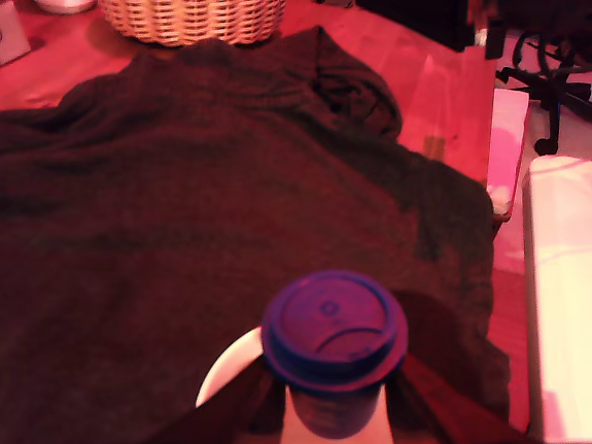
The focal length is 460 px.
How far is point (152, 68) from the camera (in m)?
0.403
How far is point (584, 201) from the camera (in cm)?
36.7
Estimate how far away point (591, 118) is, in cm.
208.4
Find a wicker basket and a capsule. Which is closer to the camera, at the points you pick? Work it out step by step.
Wicker basket: pixel (192, 19), depth ≈ 50.2 cm
Capsule: pixel (335, 331), depth ≈ 10.7 cm
Compare the depths: 10.7 < 50.2
Closer to the camera: capsule
